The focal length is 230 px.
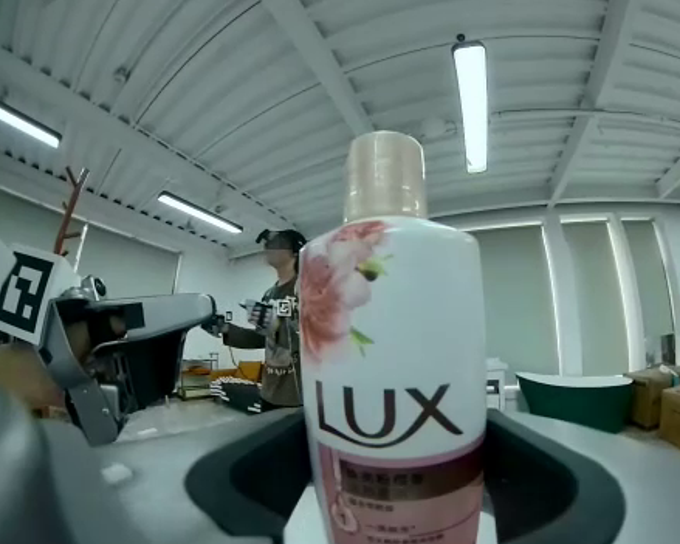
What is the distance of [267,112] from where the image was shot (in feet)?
6.08

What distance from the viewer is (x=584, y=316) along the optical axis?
6.060 feet

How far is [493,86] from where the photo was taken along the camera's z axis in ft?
4.23

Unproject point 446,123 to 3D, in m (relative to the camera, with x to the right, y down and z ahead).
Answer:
(0.771, -1.186, 1.549)

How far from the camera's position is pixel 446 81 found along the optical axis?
4.507ft

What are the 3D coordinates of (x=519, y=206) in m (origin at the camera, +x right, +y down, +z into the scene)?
(2.372, -0.951, 2.540)

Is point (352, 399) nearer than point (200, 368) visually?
Yes

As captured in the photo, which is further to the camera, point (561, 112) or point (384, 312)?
point (561, 112)

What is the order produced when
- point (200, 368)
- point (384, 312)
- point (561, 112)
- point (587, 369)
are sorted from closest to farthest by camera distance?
1. point (384, 312)
2. point (561, 112)
3. point (587, 369)
4. point (200, 368)

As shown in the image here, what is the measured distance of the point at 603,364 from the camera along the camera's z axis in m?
1.57

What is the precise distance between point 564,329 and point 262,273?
191.31 inches

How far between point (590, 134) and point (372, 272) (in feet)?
8.59

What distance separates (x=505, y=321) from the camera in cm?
238.0

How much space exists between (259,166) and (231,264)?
9.890 ft

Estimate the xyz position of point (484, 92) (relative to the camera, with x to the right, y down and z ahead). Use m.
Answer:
(0.817, -1.151, 1.090)

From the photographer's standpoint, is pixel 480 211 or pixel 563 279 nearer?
pixel 563 279

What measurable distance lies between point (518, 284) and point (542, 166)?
1473 mm

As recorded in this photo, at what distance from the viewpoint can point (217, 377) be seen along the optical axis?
12.487 ft

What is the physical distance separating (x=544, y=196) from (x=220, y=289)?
5.76 meters

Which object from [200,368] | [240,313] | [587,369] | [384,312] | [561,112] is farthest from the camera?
[240,313]

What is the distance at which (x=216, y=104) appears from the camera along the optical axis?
1746 mm

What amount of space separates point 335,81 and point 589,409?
11.049 ft

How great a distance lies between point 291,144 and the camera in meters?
2.23
